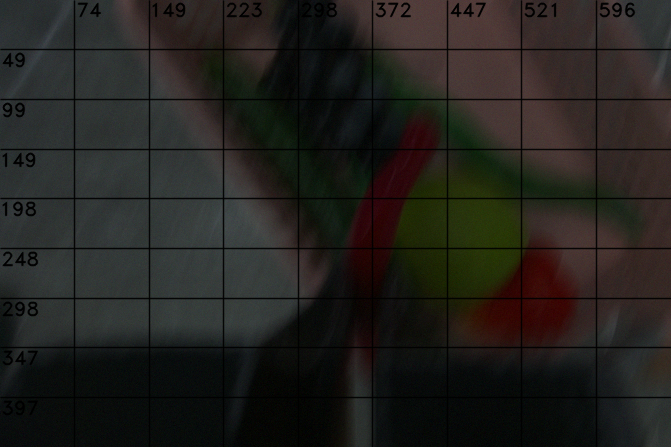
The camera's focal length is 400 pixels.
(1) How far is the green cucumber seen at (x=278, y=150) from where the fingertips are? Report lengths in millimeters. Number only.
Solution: 123
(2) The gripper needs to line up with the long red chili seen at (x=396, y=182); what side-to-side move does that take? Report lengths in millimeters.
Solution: right by 8
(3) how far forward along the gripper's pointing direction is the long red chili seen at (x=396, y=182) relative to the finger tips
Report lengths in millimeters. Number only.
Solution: 6
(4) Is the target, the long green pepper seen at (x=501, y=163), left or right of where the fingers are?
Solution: right
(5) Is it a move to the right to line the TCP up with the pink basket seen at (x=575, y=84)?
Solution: yes
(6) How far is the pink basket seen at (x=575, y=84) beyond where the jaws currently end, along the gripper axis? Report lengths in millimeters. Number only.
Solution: 150
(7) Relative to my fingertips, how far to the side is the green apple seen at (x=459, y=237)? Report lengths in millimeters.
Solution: right by 41
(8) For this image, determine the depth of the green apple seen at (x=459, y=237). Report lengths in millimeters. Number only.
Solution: 207
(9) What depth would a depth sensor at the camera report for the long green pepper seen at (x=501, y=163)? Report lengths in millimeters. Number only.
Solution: 264
